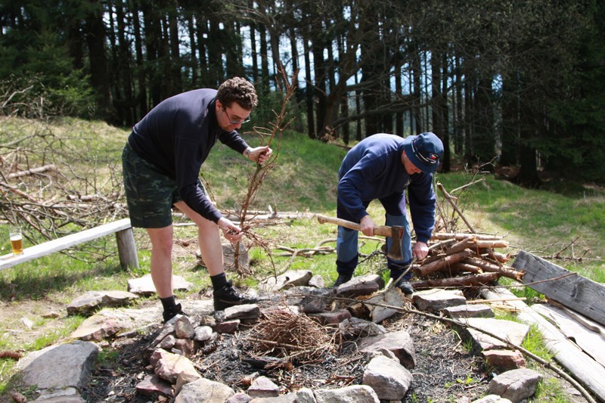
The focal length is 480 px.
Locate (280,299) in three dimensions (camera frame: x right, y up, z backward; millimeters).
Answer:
(-164, -749, -3693)

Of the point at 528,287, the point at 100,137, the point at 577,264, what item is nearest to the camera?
the point at 528,287

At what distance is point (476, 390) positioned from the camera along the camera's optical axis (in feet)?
8.97

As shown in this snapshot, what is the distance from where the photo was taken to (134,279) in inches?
186

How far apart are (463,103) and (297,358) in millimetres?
15828

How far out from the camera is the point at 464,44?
13.3 meters

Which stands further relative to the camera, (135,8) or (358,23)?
(135,8)

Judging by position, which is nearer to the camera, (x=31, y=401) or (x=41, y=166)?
(x=31, y=401)

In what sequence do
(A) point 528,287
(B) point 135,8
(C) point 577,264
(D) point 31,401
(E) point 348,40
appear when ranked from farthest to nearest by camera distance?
(B) point 135,8
(E) point 348,40
(C) point 577,264
(A) point 528,287
(D) point 31,401

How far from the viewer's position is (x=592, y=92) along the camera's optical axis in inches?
575

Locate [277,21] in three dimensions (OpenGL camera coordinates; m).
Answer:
(-0.78, 5.54, -14.91)

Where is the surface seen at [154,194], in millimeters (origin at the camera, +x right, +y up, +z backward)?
(-962, 44, -3154)

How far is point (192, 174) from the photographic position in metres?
2.88

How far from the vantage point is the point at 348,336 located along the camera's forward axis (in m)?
3.23

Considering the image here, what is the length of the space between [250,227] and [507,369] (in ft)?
6.79

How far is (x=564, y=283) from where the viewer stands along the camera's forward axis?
3.96 meters

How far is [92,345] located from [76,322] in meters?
0.77

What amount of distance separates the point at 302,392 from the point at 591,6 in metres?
16.0

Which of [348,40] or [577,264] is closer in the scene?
[577,264]

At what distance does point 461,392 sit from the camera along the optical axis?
2.72 m

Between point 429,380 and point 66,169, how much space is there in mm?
8585

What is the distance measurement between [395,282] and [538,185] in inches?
495

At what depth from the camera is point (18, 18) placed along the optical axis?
676 inches
